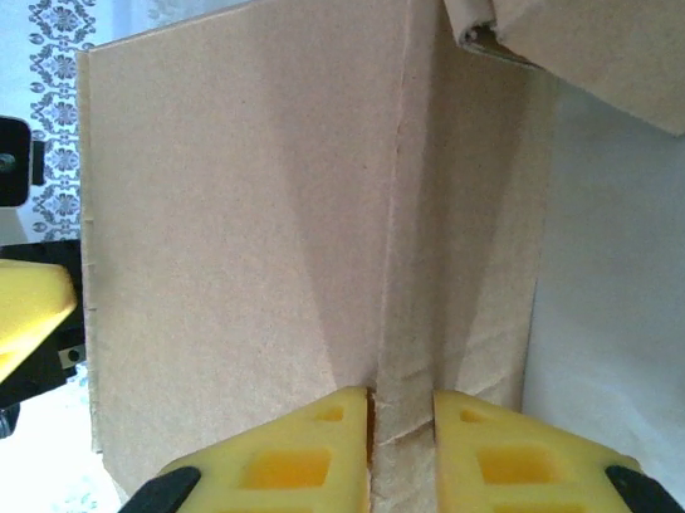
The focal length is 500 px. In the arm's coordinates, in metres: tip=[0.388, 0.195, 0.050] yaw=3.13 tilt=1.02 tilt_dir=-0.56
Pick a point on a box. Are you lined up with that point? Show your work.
Box: at (240, 224)
Spot straight below the gripper: (405, 416)
Offset right in the picture: about -0.042 m
Offset up in the picture: about 0.037 m
Picture right, in the arm's axes = (cos(yaw), sin(yaw)) = (cos(3.13), sin(3.13)) = (-1.000, 0.012)
Picture up, in the arm's axes = (-sin(yaw), cos(yaw)) = (-0.012, -1.000)
Move = offset right * picture right + offset up * picture up = -0.042 * (-1.000, 0.012) + 0.037 * (-0.012, -1.000) = (0.042, -0.038) m
Target = tip + move = (0.388, 0.195) + (0.042, -0.038) = (0.430, 0.157) m
Length of the move = sqrt(0.042^2 + (-0.038)^2) = 0.057 m
Lined up (within 0.02 m)? 0.057 >= 0.02, so no
